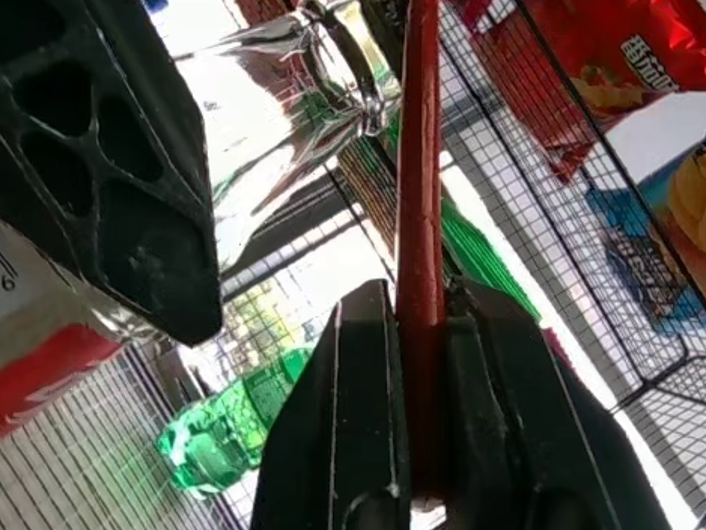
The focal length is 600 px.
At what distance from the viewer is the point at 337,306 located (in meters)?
0.086

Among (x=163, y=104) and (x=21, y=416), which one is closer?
(x=163, y=104)

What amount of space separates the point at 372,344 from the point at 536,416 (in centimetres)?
2.1

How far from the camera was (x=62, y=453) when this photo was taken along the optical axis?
0.255 meters

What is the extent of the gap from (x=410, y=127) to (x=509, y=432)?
55mm

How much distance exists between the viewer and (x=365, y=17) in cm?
12.1

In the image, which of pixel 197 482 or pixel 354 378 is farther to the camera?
pixel 197 482

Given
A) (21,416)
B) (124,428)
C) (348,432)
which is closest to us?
(348,432)

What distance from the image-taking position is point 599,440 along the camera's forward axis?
6.3cm

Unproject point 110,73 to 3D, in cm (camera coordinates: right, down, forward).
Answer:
(-2.8, -2.2, 6.7)

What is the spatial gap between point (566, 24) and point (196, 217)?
388 mm

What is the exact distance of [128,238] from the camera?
0.075m

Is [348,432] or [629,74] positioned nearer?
[348,432]

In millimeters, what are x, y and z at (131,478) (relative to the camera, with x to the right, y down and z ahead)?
(-113, 109, 305)

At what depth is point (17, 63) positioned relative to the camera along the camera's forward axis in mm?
64

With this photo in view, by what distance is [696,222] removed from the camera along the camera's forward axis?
14.57 inches

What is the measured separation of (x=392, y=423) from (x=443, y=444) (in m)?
0.011

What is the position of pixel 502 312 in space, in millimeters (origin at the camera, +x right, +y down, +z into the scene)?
(20, 6, 79)

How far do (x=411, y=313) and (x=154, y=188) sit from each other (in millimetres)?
37

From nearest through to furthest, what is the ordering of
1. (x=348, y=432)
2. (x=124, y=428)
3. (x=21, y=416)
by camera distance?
1. (x=348, y=432)
2. (x=21, y=416)
3. (x=124, y=428)

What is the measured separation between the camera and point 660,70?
0.362m

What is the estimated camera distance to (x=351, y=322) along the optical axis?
0.263ft

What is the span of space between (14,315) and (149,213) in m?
0.029
